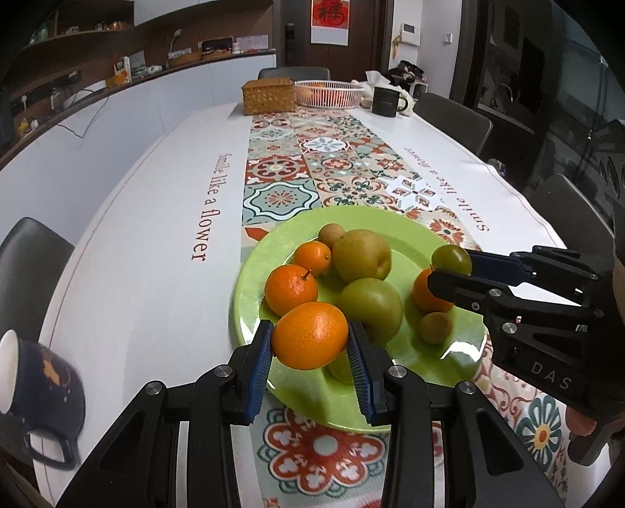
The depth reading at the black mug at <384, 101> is 23.8 inches.
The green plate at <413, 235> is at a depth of 9.3 inches.
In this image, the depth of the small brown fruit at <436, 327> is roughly 6.3 inches.
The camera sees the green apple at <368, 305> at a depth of 5.7 inches.
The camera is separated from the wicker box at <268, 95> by 22.3 inches.
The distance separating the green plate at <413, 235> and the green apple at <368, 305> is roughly 5.1 inches.
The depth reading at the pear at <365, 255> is 7.0 inches.
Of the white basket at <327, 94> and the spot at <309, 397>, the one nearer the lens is the spot at <309, 397>.
